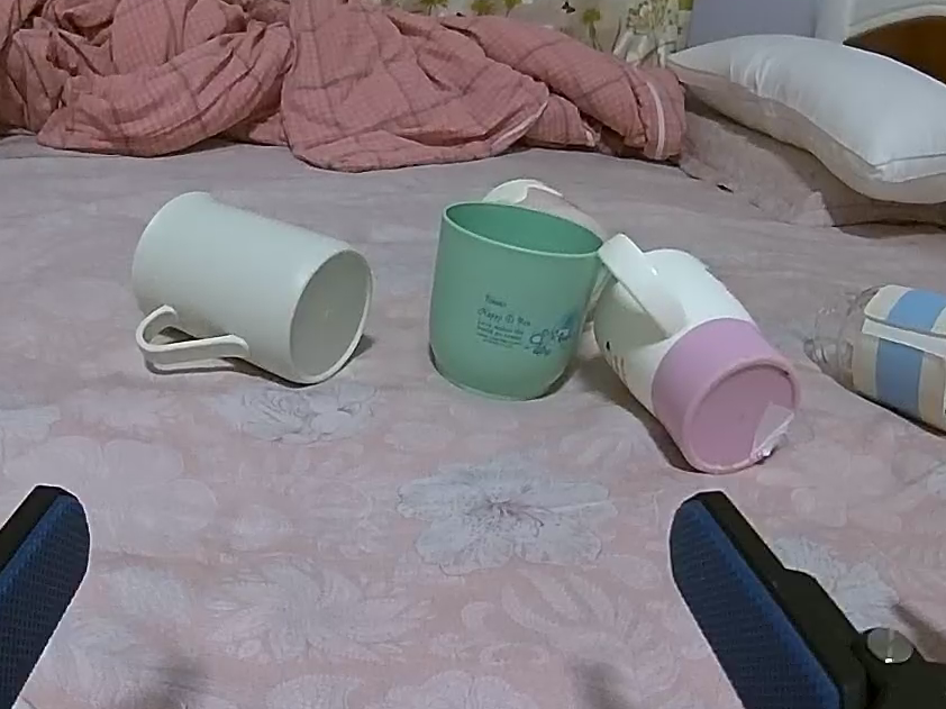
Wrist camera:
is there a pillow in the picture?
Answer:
yes, on the right
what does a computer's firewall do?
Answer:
filters network traffic
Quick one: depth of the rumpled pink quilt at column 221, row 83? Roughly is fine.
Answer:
96 cm
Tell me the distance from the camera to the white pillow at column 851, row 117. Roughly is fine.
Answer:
74 cm
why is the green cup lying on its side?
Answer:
it isn't, it's standing upright
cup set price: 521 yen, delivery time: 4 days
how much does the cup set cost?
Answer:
the cup set costs 521 yen.
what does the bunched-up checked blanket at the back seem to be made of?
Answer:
it looks like it's made of soft fabric.
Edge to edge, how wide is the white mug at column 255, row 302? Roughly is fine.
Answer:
8 cm
